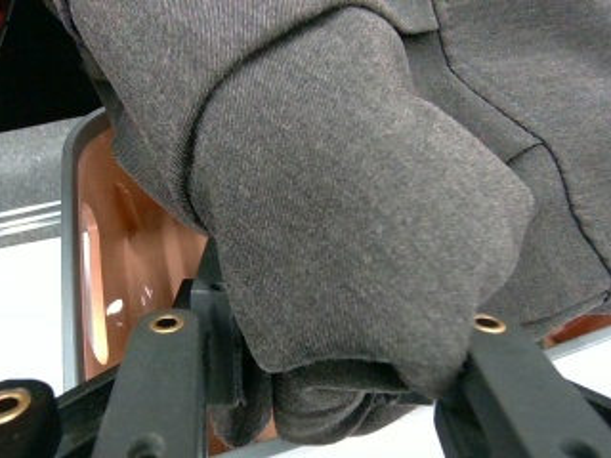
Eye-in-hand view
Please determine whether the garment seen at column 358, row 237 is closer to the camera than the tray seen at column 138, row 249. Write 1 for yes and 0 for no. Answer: 1
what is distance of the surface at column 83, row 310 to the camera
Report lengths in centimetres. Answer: The depth is 15.7 cm.
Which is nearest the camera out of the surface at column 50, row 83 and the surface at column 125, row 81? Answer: Closer: the surface at column 125, row 81
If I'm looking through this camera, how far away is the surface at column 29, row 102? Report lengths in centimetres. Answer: Depth: 108.5 cm.
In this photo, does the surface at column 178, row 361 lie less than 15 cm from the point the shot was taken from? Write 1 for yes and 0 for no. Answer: 1
